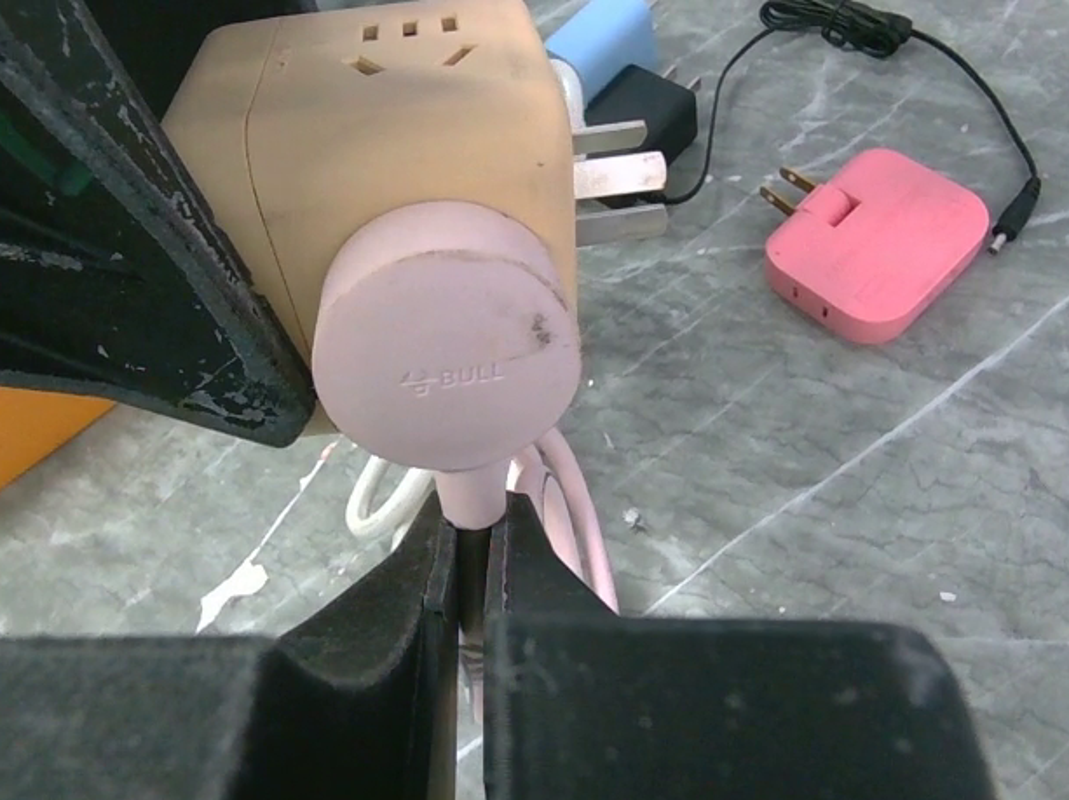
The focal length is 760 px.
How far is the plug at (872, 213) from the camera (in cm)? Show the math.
Physical size: about 6.8 cm
Endpoints: (807, 315), (909, 158)
Apparent size = sqrt((909 - 807)^2 + (315 - 158)^2) = 187 px
Distance from the camera = focal length * physical size / apparent size = 760 * 6.8 / 187 = 27.6 cm
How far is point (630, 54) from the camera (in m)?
0.31
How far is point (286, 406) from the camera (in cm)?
11.7
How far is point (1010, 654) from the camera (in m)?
0.22
